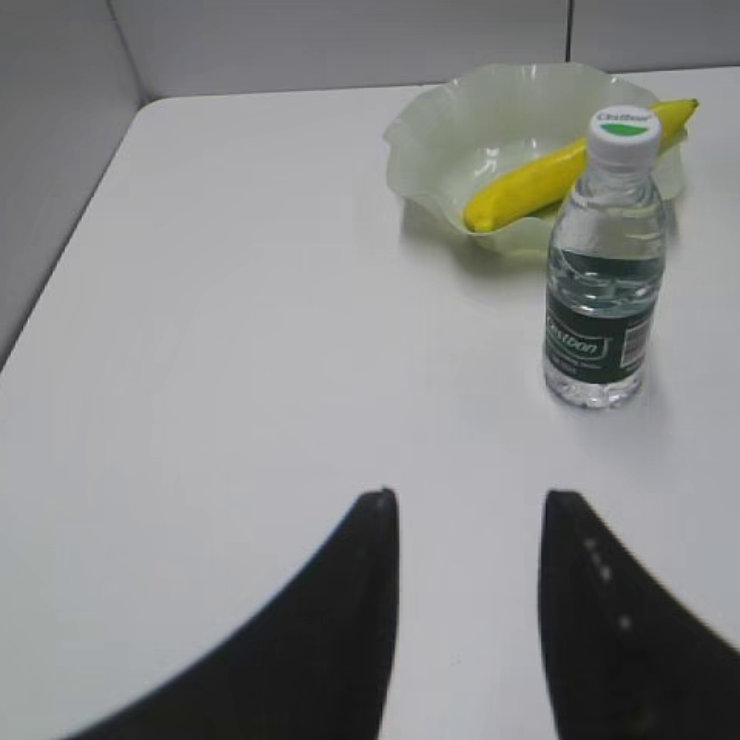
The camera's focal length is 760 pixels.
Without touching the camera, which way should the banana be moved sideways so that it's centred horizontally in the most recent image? left
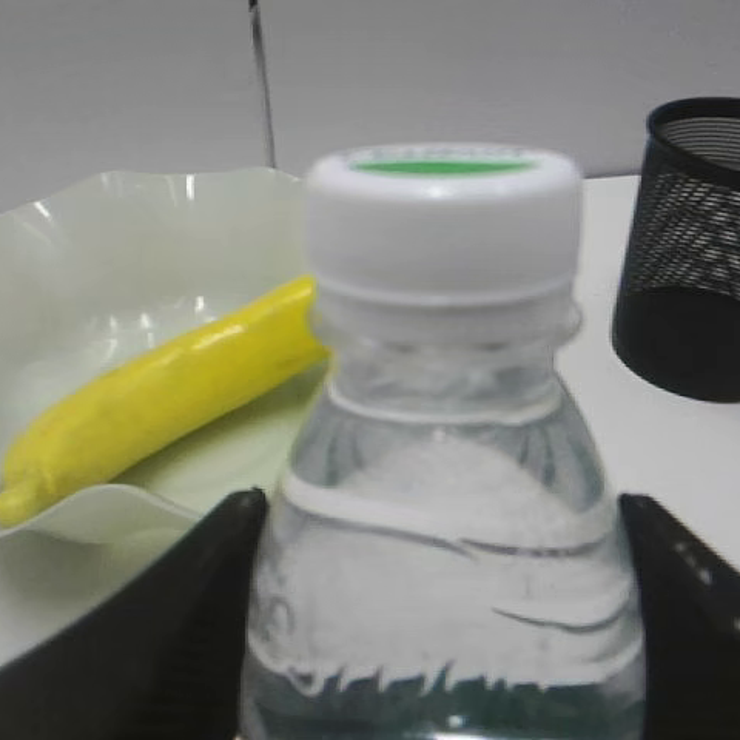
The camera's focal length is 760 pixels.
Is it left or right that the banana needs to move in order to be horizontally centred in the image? right
